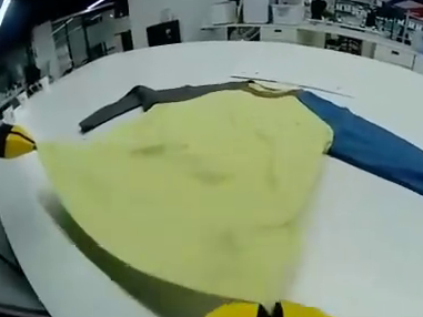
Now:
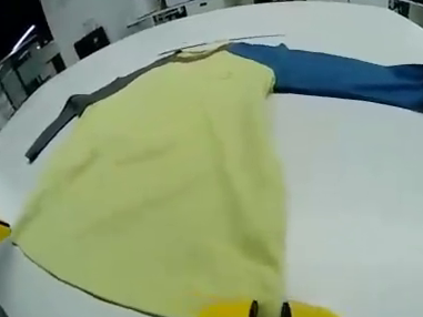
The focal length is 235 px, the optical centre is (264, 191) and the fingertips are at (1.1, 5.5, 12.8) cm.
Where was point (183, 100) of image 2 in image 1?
[249, 136]
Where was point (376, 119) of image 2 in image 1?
[407, 205]
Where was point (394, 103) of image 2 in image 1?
out of view
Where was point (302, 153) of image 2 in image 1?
[337, 219]
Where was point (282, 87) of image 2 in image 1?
[335, 151]
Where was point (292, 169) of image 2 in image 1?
[325, 230]
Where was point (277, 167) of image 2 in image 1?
[308, 225]
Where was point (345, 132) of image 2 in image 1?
[377, 211]
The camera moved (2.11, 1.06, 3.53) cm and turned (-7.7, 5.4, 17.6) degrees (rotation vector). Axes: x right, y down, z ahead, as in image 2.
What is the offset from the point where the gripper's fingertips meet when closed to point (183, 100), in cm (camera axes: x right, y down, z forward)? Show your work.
In image 1: (249, 136)
Lens distortion: too large to triangulate
Depth by eye ≈ 26.0 cm
Right of the camera ≈ -10.0 cm
Down from the camera ≈ -11.2 cm
Offset = (right, down, depth) − fingertips = (-10.0, -11.2, 26.0) − (1.1, 5.5, 12.8) = (-11.1, -16.7, 13.2) cm
Is that point where the fingertips would close? no
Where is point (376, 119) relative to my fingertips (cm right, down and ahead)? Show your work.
In image 1: (407, 205)
Lens distortion: too large to triangulate
Depth by eye ≈ 20.5 cm
Right of the camera ≈ 11.1 cm
Down from the camera ≈ -7.1 cm
Offset = (right, down, depth) − fingertips = (11.1, -7.1, 20.5) − (1.1, 5.5, 12.8) = (10.0, -12.6, 7.7) cm
Is that point where the fingertips would close? no
